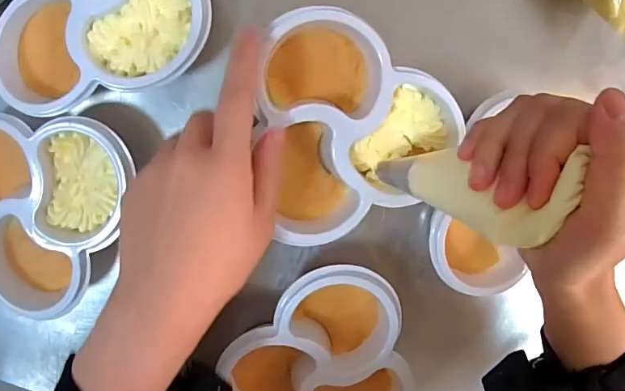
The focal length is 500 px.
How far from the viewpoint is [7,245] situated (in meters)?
0.32

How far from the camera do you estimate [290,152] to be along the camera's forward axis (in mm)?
319

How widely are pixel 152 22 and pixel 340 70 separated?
123mm

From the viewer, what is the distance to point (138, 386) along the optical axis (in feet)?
0.73

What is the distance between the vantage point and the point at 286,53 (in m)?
0.31

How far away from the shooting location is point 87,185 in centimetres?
30.2

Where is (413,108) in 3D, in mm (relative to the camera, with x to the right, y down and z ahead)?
(64, -56, 312)

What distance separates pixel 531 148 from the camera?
19.4 cm

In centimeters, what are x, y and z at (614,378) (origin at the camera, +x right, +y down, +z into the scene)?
(16.6, 9.6, 22.3)

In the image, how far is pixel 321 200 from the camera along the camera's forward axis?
330mm

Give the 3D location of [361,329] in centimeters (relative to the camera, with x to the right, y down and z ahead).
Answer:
(3.6, 9.7, 35.3)

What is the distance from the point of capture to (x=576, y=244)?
182 millimetres

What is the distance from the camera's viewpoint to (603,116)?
0.542 ft
